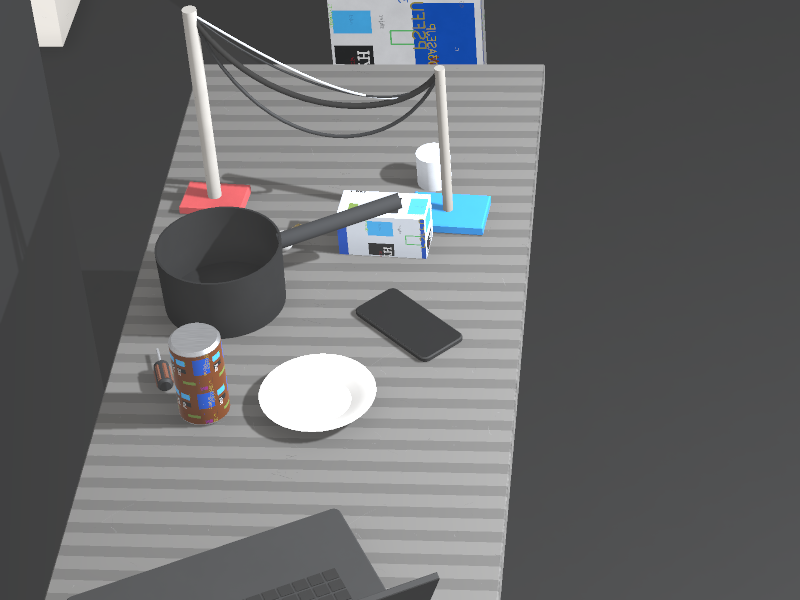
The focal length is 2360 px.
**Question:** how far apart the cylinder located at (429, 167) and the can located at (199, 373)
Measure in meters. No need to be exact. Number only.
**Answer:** 0.6

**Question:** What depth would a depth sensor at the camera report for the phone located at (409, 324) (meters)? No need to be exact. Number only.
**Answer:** 3.1

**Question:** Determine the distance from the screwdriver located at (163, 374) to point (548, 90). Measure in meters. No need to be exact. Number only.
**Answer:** 2.1

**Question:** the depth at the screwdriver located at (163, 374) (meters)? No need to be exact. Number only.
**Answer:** 3.1

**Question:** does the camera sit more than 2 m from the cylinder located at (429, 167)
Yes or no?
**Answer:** yes

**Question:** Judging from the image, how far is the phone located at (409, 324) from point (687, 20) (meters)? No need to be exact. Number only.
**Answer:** 2.2

